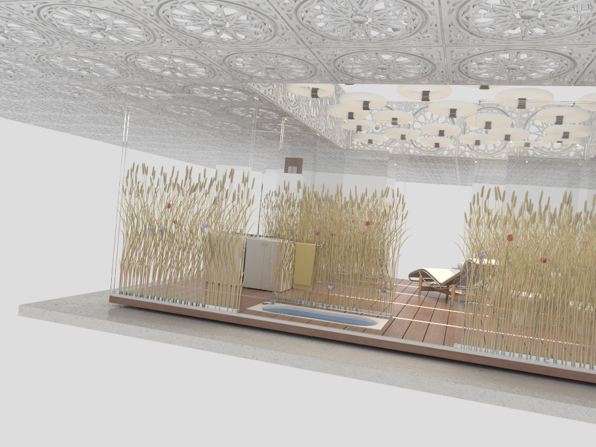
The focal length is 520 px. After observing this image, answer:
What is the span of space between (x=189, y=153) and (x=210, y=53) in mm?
1497

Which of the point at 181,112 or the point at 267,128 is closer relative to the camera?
the point at 181,112

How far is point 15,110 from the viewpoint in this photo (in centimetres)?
1032

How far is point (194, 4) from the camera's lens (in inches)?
157

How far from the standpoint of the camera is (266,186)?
8.73 metres

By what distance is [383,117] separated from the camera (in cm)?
911

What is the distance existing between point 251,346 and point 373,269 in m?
2.25

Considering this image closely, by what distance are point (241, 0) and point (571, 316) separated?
13.8ft

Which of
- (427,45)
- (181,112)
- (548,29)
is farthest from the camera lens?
(181,112)

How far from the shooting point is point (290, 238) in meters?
7.29

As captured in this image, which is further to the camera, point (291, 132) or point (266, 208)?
point (266, 208)

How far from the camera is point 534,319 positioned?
517cm

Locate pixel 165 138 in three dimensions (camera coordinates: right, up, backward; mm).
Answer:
(-1673, 1072, -6492)

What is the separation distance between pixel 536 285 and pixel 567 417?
4.17 feet

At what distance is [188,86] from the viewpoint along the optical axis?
6.78 metres

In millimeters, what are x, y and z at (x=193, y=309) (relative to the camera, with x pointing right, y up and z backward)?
(-1288, -1058, -6363)

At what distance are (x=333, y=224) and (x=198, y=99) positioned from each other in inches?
95.2

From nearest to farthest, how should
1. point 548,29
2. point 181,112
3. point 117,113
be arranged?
point 548,29 < point 181,112 < point 117,113

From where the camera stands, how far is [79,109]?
31.0 ft

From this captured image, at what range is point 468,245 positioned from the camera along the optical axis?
5371 mm

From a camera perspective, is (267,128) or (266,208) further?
(267,128)

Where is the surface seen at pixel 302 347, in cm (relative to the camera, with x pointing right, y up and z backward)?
(5, -133, -555)

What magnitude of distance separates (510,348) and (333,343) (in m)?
1.85
